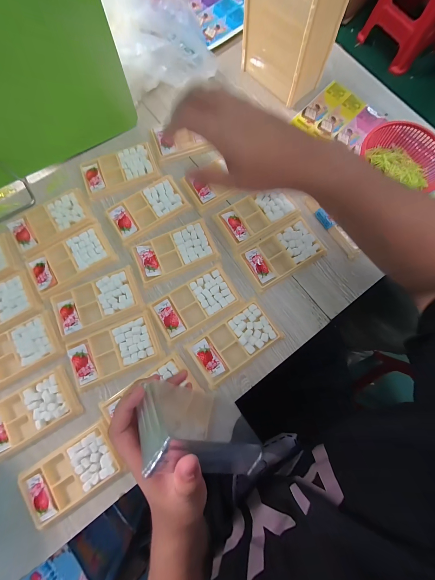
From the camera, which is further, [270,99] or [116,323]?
[270,99]

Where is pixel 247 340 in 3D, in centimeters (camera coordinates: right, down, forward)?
(4.6, 7.7, 33.4)

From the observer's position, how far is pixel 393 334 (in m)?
0.591

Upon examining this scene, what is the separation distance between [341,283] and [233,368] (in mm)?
228

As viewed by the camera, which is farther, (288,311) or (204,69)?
(204,69)

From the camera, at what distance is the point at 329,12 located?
0.321m

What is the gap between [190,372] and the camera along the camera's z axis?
33.8cm

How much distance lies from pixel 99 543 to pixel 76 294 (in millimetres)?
517

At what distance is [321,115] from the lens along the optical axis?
1.419ft

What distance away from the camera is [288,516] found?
0.223 meters

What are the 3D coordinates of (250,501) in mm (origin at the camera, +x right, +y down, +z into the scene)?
(41, 269, 275)

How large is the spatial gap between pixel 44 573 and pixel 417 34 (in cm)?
269.0

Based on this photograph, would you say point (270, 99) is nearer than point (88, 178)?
No

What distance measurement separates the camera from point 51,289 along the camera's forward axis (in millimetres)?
354

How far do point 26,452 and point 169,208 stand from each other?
17.20 inches

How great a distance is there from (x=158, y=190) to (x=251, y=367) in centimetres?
34.3

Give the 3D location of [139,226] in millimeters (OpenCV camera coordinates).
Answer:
(-135, -110, 374)

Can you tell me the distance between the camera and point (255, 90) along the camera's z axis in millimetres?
445

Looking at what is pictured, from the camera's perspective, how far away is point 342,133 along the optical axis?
42.6cm

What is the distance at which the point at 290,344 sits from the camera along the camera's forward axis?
34.0cm

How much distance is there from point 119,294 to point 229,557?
34.6 centimetres
